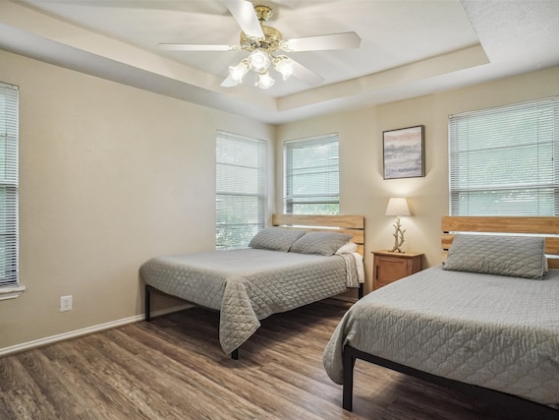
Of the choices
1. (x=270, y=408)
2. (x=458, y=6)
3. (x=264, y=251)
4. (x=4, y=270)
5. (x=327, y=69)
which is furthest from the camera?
(x=264, y=251)

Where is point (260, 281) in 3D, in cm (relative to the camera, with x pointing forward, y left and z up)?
(274, 15, -58)

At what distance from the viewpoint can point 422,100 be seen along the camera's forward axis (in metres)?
3.70

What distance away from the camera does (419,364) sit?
1679mm

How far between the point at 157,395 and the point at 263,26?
259cm

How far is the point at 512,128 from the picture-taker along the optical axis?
3.18 metres

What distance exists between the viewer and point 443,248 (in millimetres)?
3475

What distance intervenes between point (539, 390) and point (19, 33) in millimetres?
3677

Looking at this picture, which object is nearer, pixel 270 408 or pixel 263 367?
pixel 270 408

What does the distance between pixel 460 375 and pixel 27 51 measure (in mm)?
3645

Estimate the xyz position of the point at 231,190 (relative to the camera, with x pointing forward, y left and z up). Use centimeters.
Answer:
(446, 63, 26)

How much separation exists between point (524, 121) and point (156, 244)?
150 inches

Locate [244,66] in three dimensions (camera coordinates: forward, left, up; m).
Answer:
(2.49, 0.26, 1.05)

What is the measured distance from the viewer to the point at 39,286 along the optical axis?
9.35 feet

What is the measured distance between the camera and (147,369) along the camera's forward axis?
243 cm

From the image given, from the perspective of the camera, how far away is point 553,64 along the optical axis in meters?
2.89

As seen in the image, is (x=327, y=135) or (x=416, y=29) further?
(x=327, y=135)

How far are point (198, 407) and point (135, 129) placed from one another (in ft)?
8.82

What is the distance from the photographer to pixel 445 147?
11.6 ft

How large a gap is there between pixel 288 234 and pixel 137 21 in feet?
8.73

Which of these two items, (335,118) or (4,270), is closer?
(4,270)

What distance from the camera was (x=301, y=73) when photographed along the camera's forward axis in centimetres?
274

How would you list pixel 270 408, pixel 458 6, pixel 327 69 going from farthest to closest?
pixel 327 69 → pixel 458 6 → pixel 270 408
